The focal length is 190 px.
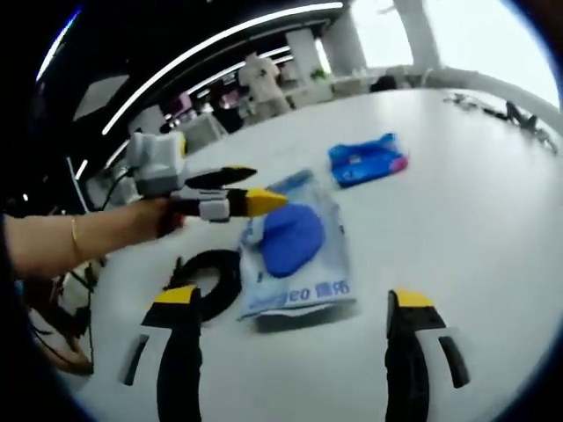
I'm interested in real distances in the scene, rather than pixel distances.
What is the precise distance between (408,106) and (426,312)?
2.329 feet

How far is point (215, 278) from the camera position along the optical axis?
0.695ft

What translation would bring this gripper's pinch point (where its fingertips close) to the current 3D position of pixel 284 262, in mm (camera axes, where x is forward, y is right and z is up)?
(59, -17, 2)

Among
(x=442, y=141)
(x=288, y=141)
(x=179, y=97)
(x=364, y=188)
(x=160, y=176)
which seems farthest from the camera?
(x=179, y=97)

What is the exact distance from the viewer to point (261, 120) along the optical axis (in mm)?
2484

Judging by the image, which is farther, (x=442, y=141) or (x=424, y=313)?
(x=442, y=141)

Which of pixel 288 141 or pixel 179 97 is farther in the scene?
pixel 179 97

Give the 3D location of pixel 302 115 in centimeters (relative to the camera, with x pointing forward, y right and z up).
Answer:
(74.9, 5.4, 41.6)

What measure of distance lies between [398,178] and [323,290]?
0.659 ft

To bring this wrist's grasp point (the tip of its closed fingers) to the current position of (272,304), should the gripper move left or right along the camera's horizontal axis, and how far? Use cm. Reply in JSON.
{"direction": "left", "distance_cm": 2.6}

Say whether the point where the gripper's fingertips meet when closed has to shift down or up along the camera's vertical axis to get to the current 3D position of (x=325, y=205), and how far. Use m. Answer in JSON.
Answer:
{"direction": "up", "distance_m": 0.061}

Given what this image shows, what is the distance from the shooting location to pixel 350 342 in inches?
4.50

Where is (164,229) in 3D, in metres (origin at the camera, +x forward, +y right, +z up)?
(0.192, -0.155, -0.023)

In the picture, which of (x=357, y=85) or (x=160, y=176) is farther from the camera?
(x=357, y=85)

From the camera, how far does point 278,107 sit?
93.18 inches

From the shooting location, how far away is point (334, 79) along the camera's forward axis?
258.6 centimetres

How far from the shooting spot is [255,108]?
7.802 feet

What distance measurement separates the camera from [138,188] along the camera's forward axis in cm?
16.1

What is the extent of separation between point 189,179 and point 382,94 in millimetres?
982

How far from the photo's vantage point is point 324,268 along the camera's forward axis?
168 mm

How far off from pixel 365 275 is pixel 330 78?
3.522 meters

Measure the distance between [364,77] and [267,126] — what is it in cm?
256.1

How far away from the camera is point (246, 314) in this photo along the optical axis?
139 mm

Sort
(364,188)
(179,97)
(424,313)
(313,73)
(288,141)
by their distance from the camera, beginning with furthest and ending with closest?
1. (313,73)
2. (179,97)
3. (288,141)
4. (364,188)
5. (424,313)

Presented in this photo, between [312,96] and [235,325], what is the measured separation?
316.3cm

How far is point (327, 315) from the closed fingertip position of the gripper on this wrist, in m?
0.043

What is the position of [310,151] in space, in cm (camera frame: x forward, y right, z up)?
(40.7, 4.8, 13.2)
